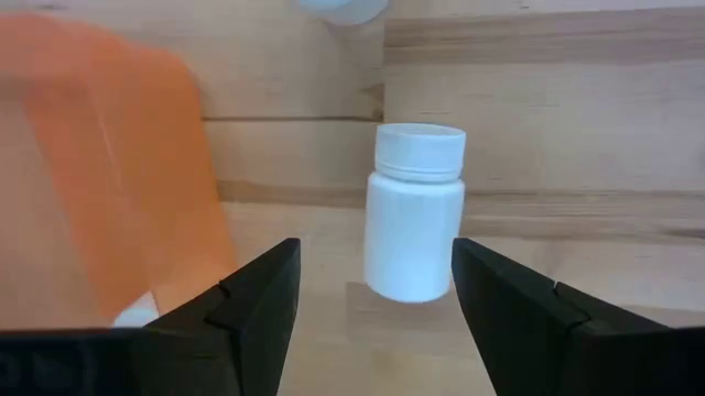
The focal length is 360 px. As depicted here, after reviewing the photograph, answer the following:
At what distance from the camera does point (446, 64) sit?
0.155 metres

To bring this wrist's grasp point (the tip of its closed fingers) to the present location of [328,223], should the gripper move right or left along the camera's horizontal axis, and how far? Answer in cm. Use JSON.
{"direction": "left", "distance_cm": 2.2}

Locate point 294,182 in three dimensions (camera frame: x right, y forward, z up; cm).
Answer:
(-2.9, 18.6, 0.8)

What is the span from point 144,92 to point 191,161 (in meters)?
0.039

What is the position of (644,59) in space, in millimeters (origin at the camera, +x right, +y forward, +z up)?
(117, 141, 55)

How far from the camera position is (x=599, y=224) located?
16.5 centimetres

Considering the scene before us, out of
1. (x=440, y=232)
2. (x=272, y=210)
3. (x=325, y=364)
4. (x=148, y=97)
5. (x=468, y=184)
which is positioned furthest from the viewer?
(x=325, y=364)

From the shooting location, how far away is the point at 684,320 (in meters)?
0.172

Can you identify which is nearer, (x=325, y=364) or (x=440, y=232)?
(x=440, y=232)

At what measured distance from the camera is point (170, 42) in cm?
17.4

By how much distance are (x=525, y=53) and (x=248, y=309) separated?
0.481ft

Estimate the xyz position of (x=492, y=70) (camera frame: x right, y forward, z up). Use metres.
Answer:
(0.061, 0.152, 0.054)

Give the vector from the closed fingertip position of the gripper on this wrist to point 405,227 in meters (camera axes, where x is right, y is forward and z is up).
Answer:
(0.007, 0.006, 0.009)

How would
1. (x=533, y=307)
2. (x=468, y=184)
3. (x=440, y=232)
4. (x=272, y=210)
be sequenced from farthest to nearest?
(x=272, y=210)
(x=468, y=184)
(x=440, y=232)
(x=533, y=307)

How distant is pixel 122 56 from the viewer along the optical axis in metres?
0.133

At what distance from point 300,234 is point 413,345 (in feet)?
0.300

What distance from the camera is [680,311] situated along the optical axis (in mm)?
171

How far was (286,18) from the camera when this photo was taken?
6.32 inches

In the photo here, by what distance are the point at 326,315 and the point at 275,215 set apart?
0.067 m

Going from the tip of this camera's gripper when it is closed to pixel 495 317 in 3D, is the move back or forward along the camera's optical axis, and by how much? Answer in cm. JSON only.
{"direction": "back", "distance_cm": 2.7}

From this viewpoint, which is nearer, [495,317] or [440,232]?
[495,317]

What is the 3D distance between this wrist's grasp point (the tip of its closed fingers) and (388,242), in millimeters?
9

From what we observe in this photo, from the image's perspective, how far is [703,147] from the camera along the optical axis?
147 mm

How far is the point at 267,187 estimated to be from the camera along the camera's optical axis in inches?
7.48

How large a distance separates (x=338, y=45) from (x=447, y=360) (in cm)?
17.8

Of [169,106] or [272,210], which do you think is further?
[272,210]

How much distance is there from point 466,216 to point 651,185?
7.9cm
